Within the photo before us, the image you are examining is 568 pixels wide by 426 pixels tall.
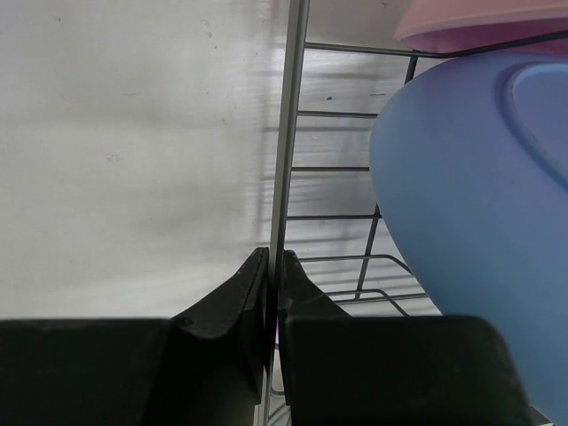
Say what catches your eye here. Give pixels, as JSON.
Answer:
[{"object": "blue plate", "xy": [470, 205]}]

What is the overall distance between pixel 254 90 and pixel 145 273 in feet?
0.446

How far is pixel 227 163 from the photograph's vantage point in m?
0.199

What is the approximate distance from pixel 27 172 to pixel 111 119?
53mm

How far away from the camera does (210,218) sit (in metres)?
0.216

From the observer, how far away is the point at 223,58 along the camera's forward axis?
0.170 metres

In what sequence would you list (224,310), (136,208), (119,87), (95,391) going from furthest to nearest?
(136,208), (119,87), (224,310), (95,391)

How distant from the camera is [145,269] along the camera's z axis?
0.737 feet

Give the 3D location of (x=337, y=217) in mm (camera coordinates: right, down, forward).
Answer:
(35, 0, 236)

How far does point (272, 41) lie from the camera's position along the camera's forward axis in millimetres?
171

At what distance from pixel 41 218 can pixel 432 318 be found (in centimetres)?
21.9

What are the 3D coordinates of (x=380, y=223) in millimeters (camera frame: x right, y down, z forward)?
(67, 4, 248)

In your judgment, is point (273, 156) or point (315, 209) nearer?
point (273, 156)

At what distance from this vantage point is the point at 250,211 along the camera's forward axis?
21.9 cm

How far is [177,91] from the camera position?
0.570 ft

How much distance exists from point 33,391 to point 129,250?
0.656ft

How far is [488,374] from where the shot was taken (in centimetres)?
3.1
